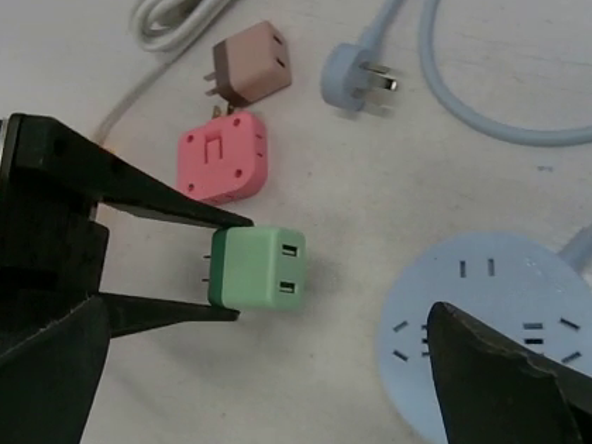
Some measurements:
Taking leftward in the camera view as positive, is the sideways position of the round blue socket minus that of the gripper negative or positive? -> Negative
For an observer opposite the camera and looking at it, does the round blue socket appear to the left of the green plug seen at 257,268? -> Yes
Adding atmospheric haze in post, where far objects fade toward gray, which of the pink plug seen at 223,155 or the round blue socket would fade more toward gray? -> The pink plug
